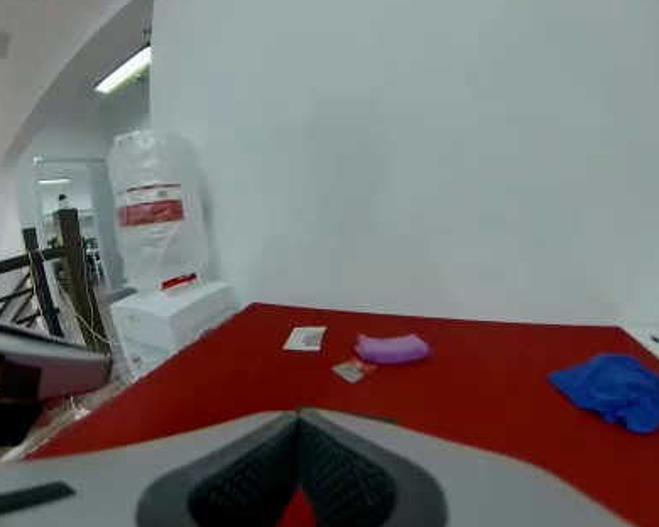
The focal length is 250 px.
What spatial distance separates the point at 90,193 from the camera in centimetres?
301.1

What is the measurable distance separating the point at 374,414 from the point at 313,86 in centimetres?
79.3

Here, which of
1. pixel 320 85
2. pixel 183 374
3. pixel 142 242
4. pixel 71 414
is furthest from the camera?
pixel 71 414

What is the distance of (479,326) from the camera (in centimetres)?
62.7

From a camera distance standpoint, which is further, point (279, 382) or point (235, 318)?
point (235, 318)

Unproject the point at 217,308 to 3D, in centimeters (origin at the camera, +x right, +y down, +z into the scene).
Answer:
(-34.8, 13.7, 73.5)

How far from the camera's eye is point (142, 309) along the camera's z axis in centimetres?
56.8

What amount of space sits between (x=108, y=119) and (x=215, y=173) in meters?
4.34

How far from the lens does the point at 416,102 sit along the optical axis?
592 mm

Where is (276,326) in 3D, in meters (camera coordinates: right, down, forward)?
(-0.143, 0.172, 0.667)

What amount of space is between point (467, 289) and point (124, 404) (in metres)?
0.83

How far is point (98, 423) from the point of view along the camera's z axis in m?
0.28

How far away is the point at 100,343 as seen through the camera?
4.915 feet

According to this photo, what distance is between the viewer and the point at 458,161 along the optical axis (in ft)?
1.96

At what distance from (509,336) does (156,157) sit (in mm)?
1011

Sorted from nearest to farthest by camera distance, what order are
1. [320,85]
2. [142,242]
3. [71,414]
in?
[142,242]
[320,85]
[71,414]

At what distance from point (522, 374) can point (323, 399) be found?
0.40 meters

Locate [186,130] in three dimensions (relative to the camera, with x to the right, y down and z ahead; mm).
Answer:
(-496, -491, 784)

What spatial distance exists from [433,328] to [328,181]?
1.573 ft

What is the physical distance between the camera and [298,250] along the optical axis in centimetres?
76.5

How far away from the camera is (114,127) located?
9.770 ft

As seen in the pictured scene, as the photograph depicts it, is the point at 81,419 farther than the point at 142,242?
No

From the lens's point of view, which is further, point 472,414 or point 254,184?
point 254,184
